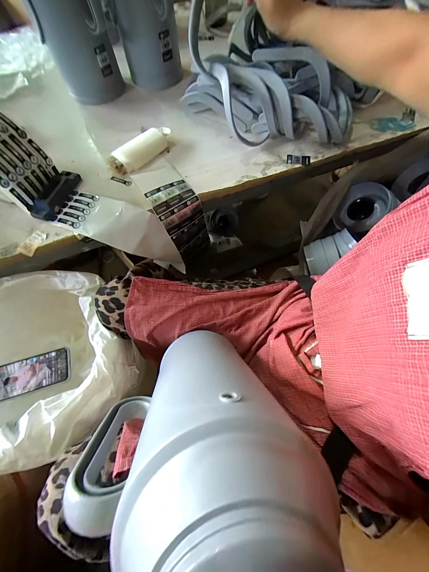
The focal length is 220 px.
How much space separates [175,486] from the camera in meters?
0.12

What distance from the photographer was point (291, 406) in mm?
349

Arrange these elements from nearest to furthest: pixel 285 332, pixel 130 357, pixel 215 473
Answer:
pixel 215 473, pixel 285 332, pixel 130 357

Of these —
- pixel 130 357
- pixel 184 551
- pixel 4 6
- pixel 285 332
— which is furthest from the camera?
pixel 4 6

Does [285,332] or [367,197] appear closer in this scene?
[285,332]

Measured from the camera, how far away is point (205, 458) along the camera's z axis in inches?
5.17

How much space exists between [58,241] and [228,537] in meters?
0.51

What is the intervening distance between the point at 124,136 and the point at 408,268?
0.66m

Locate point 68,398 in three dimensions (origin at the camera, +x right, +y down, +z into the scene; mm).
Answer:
(-261, 200, 391)

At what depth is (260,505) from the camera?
0.11 meters

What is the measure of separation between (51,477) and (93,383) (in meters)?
0.13

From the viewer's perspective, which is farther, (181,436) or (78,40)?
(78,40)

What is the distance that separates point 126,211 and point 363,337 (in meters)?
0.46

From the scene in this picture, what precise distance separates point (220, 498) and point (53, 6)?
0.84m

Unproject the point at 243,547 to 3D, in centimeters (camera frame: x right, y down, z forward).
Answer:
(1.3, 11.7, 9.7)

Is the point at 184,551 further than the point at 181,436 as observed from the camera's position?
No

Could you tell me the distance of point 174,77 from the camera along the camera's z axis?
63.5 centimetres

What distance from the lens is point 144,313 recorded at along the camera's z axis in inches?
16.29

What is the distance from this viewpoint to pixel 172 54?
1.972 ft

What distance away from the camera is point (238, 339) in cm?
44.8

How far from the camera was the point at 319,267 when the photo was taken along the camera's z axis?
23.58 inches

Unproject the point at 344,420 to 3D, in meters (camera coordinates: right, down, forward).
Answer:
(0.164, 0.169, 0.275)
